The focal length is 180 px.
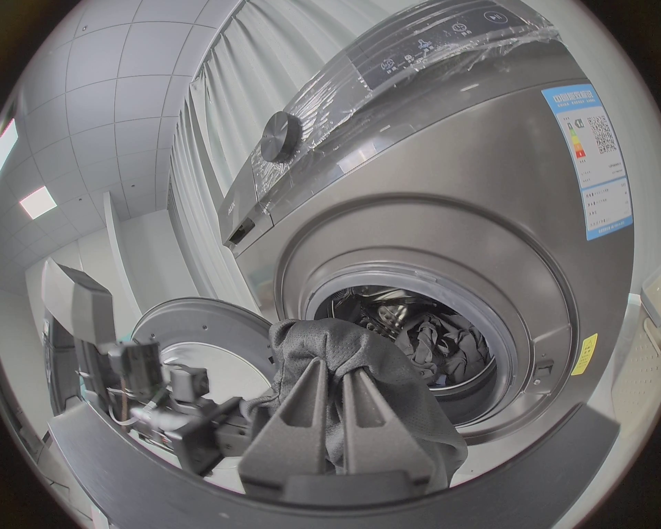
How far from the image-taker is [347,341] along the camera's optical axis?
0.081m

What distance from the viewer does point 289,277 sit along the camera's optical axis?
28.9 cm

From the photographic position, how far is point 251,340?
304 mm

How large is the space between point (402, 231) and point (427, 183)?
0.159 ft

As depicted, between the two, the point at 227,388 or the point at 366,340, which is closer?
the point at 366,340

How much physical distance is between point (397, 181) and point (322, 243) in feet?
0.380

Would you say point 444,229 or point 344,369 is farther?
point 444,229

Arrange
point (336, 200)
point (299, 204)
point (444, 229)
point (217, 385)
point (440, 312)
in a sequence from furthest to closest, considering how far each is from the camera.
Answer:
point (440, 312) → point (217, 385) → point (299, 204) → point (336, 200) → point (444, 229)

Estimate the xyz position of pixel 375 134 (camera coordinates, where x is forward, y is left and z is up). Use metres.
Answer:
(0.124, -0.036, 0.105)

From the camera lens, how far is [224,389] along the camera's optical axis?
0.940ft

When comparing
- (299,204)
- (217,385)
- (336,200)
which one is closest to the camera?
(336,200)

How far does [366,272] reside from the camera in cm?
19.0

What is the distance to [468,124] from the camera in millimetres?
85

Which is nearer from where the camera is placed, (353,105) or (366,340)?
(366,340)

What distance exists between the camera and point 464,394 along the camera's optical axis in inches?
8.57

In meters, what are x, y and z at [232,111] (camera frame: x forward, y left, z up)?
(0.883, 0.669, 1.036)

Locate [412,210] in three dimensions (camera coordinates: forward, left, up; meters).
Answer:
(0.139, -0.068, 0.045)

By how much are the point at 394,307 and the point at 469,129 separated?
1.726 feet

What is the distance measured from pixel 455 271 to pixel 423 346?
285 millimetres

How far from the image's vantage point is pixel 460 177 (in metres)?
0.104

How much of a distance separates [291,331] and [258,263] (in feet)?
0.820

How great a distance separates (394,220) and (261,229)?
201mm

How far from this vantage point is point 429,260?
151 millimetres
